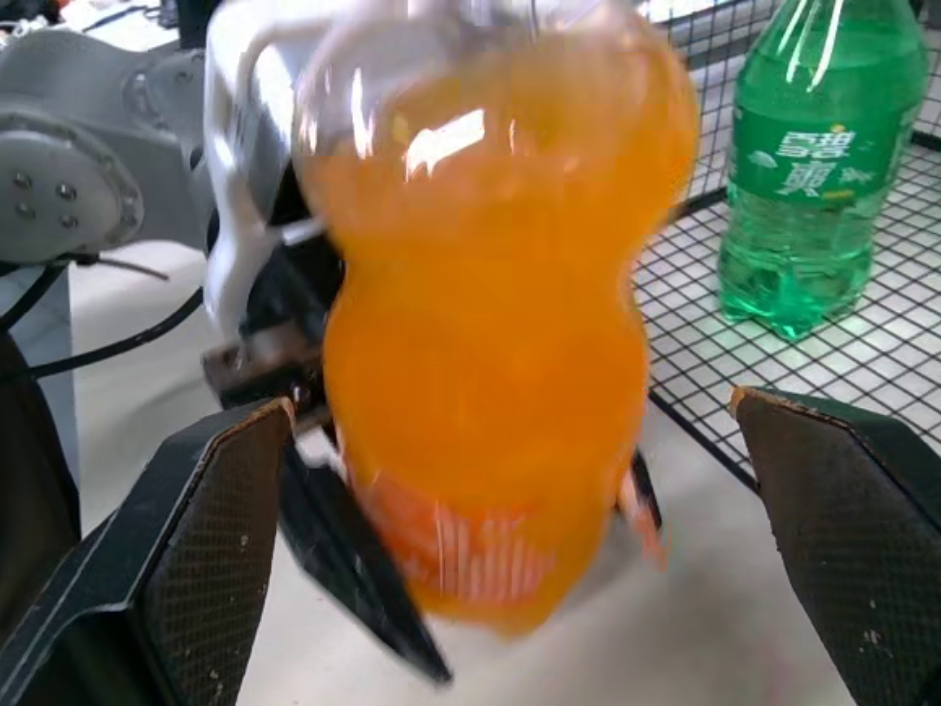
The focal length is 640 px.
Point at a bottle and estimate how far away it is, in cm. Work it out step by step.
Position in the image: (829, 90)
Endpoints: (733, 135), (890, 182)
Apparent span = √((890 - 733)² + (182 - 135)²) = 164 px
Actual span ≈ 5.9 cm
Depth = focal length × actual span / apparent span = 640 × 5.9 / 164 = 23.0 cm
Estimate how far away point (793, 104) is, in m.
0.22
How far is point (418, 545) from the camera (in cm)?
12.2
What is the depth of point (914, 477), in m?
0.07
